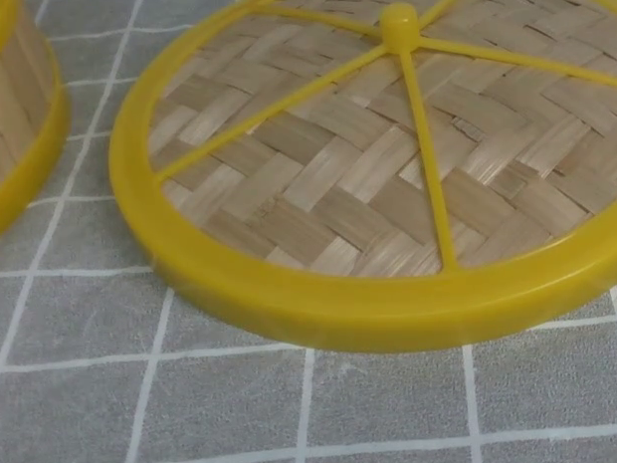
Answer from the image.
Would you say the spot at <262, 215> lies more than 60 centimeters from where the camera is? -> no
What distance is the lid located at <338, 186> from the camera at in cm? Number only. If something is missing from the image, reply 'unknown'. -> 30
